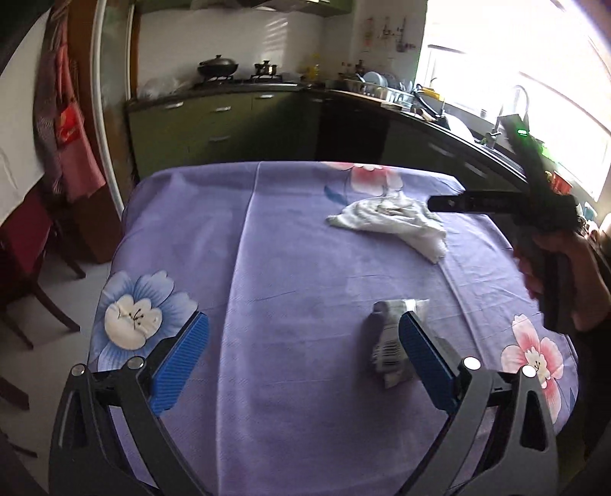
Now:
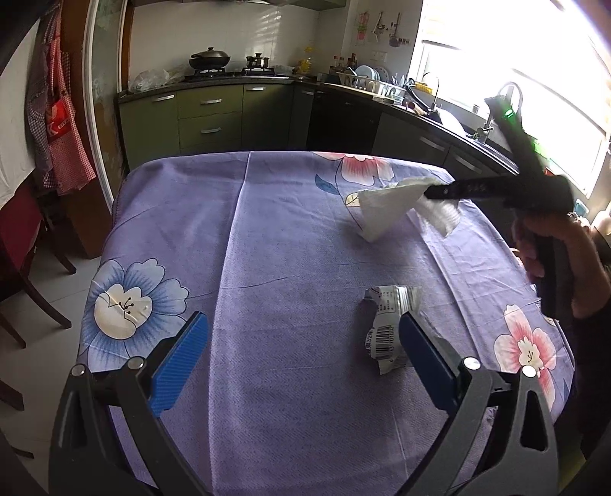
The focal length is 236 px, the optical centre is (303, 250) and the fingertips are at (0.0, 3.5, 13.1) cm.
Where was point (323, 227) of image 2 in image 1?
[331, 240]
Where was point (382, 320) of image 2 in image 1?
[389, 334]
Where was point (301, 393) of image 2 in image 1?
[307, 405]
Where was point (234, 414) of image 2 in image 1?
[242, 425]
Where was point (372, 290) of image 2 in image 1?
[380, 303]
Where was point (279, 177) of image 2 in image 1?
[288, 188]
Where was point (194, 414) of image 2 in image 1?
[202, 423]
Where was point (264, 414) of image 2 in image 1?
[270, 426]
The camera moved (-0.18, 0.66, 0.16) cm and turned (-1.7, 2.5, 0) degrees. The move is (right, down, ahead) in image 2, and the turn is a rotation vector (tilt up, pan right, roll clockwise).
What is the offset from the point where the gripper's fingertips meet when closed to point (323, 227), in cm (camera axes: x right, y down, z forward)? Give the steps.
In image 1: (331, 240)
Lens distortion: small
Corrected for the turn = (331, 240) rotated by (1.7, -2.5, 0) degrees = (321, 233)
Parallax in y = 233 - 227 = 6 px, too small to triangulate
Depth by eye ≈ 27.9 cm
Right of the camera = (x - centre x) × depth / focal length = (323 - 303) × 27.9 / 236 = 2.4 cm
Down from the camera = (y - centre y) × depth / focal length = (227 - 250) × 27.9 / 236 = -2.7 cm
Offset = (right, down, depth) - fingertips = (2.4, -2.7, 27.9) - (0.0, 3.5, 13.1) = (2.4, -6.2, 14.8) cm
If I closed now, would that point be between the fingertips? no
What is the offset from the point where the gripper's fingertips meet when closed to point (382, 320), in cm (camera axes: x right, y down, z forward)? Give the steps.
In image 1: (389, 334)
Lens distortion: small
Corrected for the turn = (389, 334) rotated by (1.7, -2.5, 0) degrees = (377, 325)
Parallax in x = 377 - 382 = -5 px, too small to triangulate
Depth by eye ≈ 16.8 cm
Right of the camera ≈ 6.1 cm
Down from the camera ≈ 5.4 cm
Offset = (right, down, depth) - fingertips = (6.1, 5.4, 16.8) - (0.0, 3.5, 13.1) = (6.1, 1.9, 3.7) cm
If I closed now, would that point be between the fingertips? no
